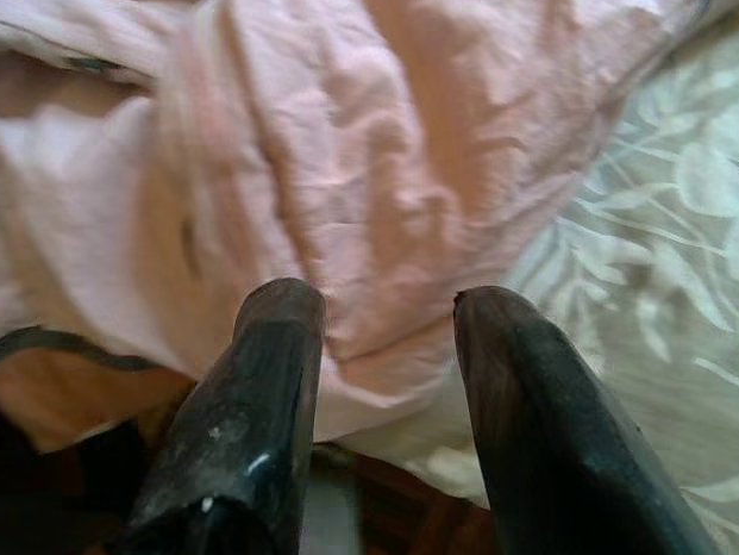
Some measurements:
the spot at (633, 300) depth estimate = 24 cm
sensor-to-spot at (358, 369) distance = 20 cm
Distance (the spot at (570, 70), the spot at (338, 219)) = 10 cm
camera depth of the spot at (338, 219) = 18 cm
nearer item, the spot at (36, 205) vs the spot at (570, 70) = The spot at (570, 70)
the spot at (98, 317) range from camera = 20 cm
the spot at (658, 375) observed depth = 24 cm
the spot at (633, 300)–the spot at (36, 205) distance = 28 cm
